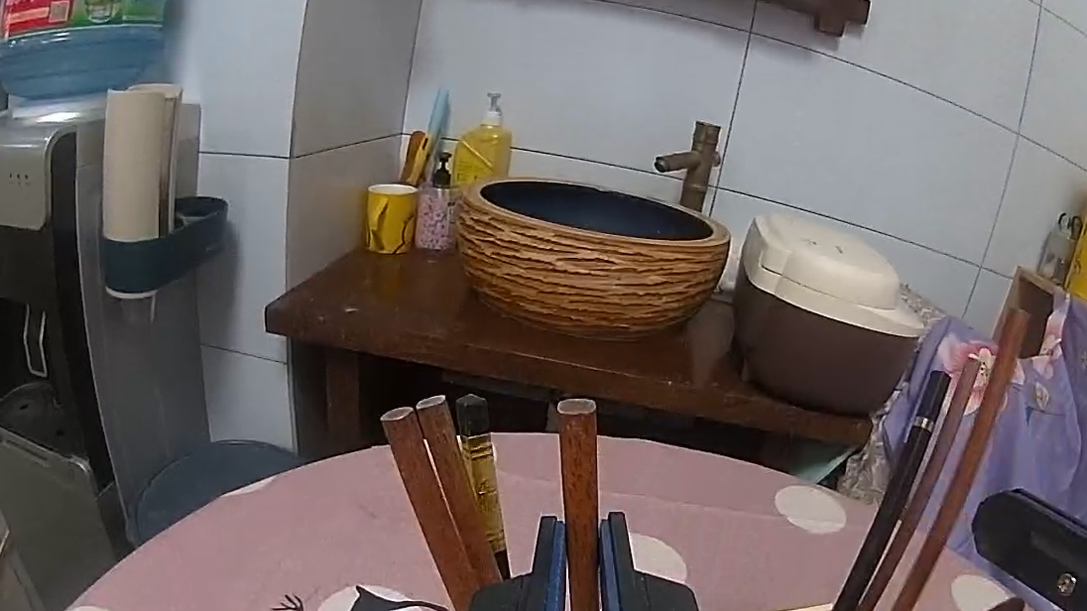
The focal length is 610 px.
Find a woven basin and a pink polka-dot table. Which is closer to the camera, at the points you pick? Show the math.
Woven basin: at (592, 259), depth ≈ 68.2 cm
Pink polka-dot table: at (185, 606), depth ≈ 29.8 cm
Depths: 29.8 < 68.2
Closer to the camera: pink polka-dot table
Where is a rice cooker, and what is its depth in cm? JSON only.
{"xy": [820, 318], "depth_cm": 62.9}
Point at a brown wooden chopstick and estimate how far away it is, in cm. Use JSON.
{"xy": [579, 467], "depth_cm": 11.0}
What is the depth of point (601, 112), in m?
1.00
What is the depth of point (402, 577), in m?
0.37
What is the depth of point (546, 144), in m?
1.03
